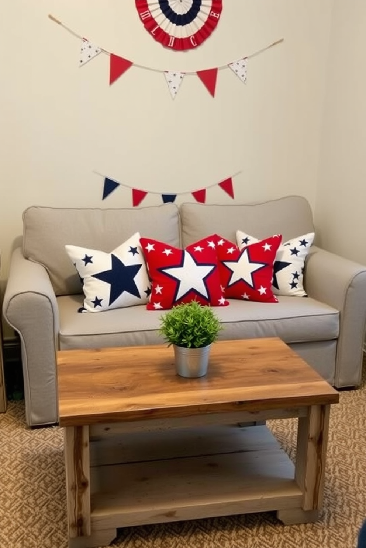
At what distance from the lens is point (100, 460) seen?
1.78m

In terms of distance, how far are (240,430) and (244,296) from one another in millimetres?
803

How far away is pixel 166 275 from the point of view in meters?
2.47

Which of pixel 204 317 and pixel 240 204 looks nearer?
pixel 204 317

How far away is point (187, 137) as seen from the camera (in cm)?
302

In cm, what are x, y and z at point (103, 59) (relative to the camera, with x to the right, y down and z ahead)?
(-42, -113, 281)

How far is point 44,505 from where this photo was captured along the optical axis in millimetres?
1763

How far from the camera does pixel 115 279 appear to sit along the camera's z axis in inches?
96.7

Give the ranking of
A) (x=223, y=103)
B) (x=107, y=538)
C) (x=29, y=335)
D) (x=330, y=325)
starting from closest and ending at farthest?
1. (x=107, y=538)
2. (x=29, y=335)
3. (x=330, y=325)
4. (x=223, y=103)

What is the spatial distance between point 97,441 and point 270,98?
2.16 metres

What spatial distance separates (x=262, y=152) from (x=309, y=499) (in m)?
2.06

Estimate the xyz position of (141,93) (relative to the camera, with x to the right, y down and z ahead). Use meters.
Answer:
(-0.22, -0.98, 2.90)

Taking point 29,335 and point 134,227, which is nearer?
point 29,335

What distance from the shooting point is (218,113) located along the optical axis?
303 centimetres

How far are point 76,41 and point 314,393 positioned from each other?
7.08ft

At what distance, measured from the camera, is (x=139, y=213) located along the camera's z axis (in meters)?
2.78

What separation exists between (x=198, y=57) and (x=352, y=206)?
118 centimetres

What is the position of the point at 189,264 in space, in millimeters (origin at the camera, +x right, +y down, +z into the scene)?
(30, -42, 2492)

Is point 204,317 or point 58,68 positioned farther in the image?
point 58,68

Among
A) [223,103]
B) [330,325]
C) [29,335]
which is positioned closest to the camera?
[29,335]

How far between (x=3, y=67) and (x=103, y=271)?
119 centimetres

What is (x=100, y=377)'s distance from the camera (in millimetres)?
1649

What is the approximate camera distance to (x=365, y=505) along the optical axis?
1771 mm
